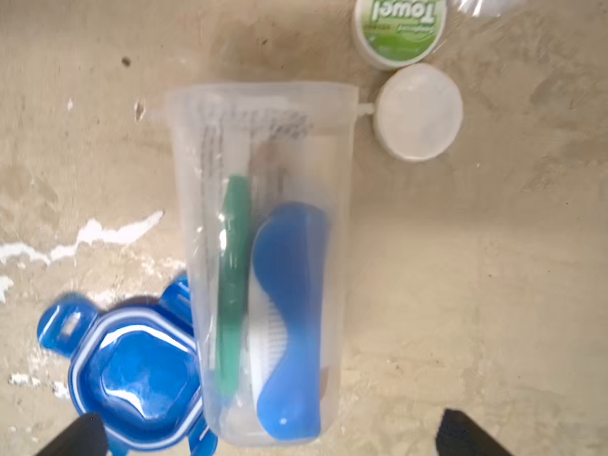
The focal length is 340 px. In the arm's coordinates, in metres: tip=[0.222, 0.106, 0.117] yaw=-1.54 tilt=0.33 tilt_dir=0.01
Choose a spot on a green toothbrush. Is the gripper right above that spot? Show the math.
Green toothbrush: at (230, 325)
Spot straight below the gripper: (272, 356)
Gap right in the image: about -0.017 m
Gap up in the image: about 0.012 m
Image right, in the arm's axes = (cos(yaw), sin(yaw)) = (cos(-1.54), sin(-1.54)) = (0.031, -1.000)
Image up, in the arm's axes = (-sin(yaw), cos(yaw)) = (1.000, 0.031)
Move = gap right * image right + gap up * image up = -0.017 * (0.031, -1.000) + 0.012 * (1.000, 0.031) = (0.011, 0.017) m
Goal = tip + move = (0.222, 0.106) + (0.011, 0.017) = (0.233, 0.123) m
Length of the move = sqrt(0.011^2 + 0.017^2) = 0.02025 m
Lined up (within 0.02 m)? 0.02025 >= 0.02, so no
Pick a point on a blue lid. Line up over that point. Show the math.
Blue lid: at (131, 348)
Spot straight below the gripper: (272, 356)
Gap right in the image: about -0.084 m
Gap up in the image: about -0.028 m, ignoring height (the point only appears above the landing spot because of the viewpoint)
Image right, in the arm's axes = (cos(yaw), sin(yaw)) = (cos(-1.54), sin(-1.54)) = (0.031, -1.000)
Image up, in the arm's axes = (-sin(yaw), cos(yaw)) = (1.000, 0.031)
Move = gap right * image right + gap up * image up = -0.084 * (0.031, -1.000) + (-0.028) * (1.000, 0.031) = (-0.031, 0.083) m
Goal = tip + move = (0.222, 0.106) + (-0.031, 0.083) = (0.191, 0.189) m
Length of the move = sqrt((-0.031)^2 + 0.083^2) = 0.089 m
Lined up before moving (within 0.02 m)? 0.089 >= 0.02, so no
